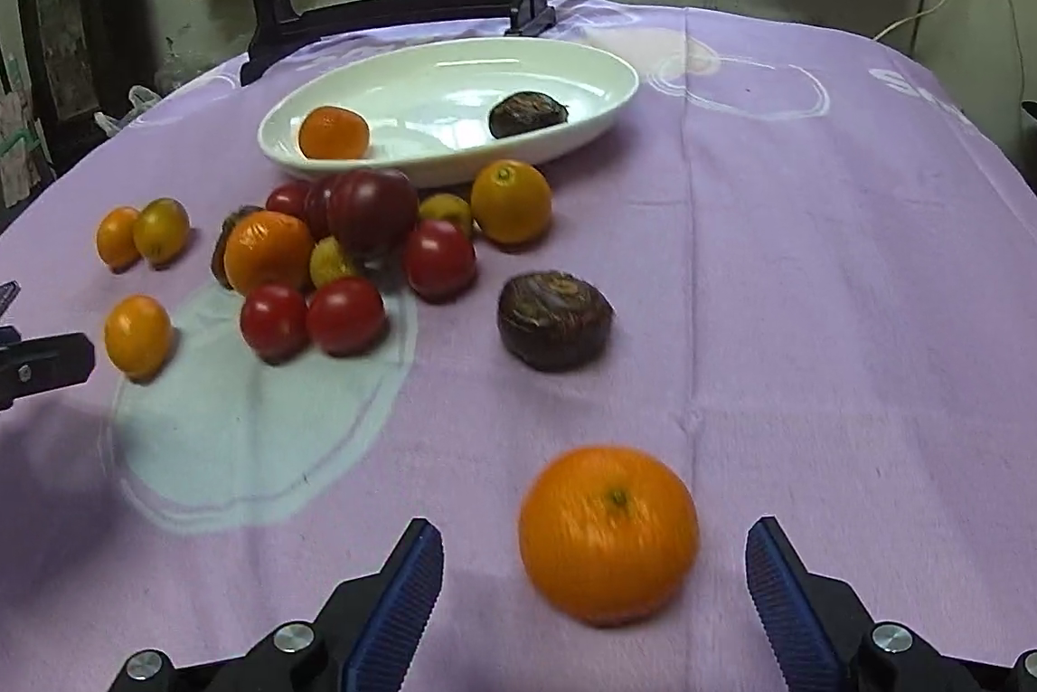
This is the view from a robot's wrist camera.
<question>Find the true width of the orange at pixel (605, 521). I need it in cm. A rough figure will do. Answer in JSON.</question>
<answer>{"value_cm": 4}</answer>
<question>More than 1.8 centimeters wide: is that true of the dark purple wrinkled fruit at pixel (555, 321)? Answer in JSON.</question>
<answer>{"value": true}</answer>
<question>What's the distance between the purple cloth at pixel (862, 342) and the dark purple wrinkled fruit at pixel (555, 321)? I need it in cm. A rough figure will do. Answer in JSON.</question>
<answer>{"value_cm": 12}</answer>
